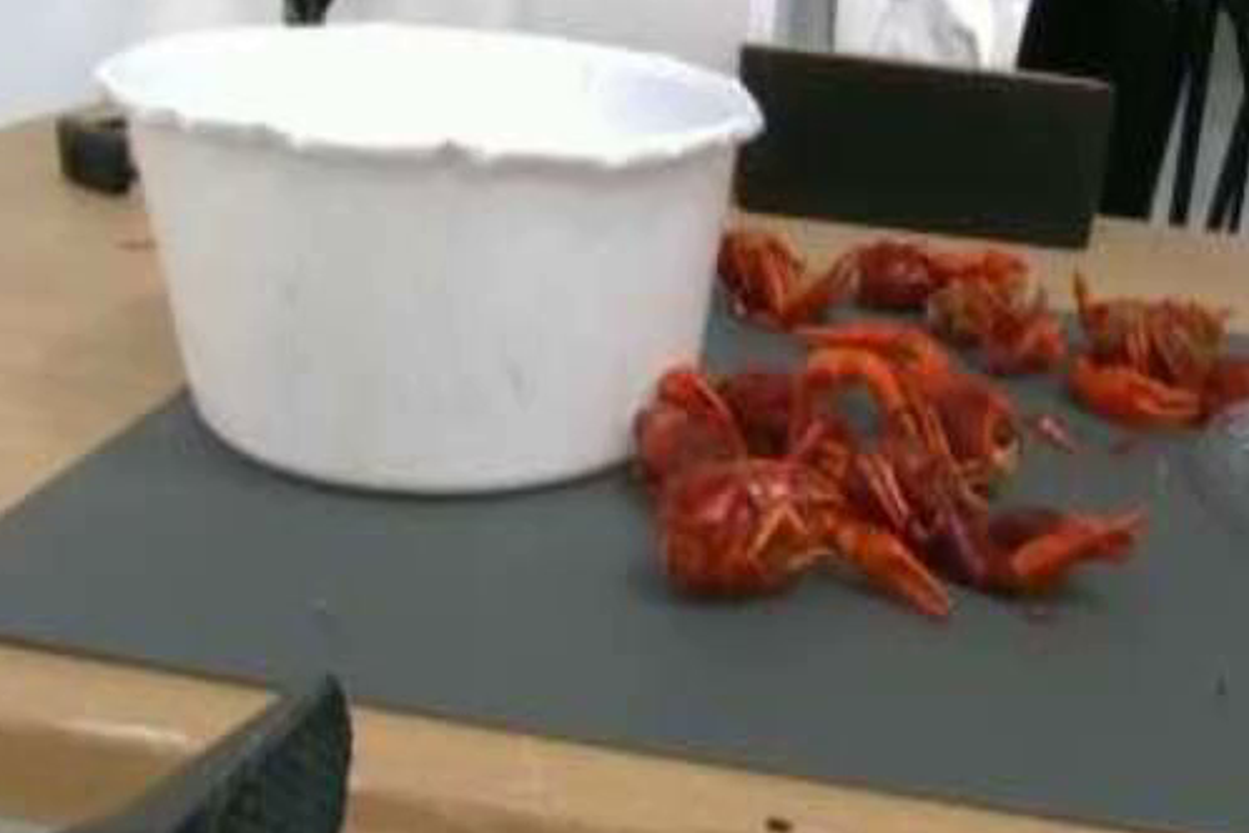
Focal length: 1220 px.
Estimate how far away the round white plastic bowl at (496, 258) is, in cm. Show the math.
Real size ~ 18.7 cm
Edge pixels: (161, 258), (711, 258)
Size in pixels = 711 - 161 = 550 px
Distance = focal length * real size / size in pixels = 1220 * 18.7 / 550 = 41.5 cm
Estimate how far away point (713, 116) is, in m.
0.48
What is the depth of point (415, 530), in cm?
39.7
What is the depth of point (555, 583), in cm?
37.4
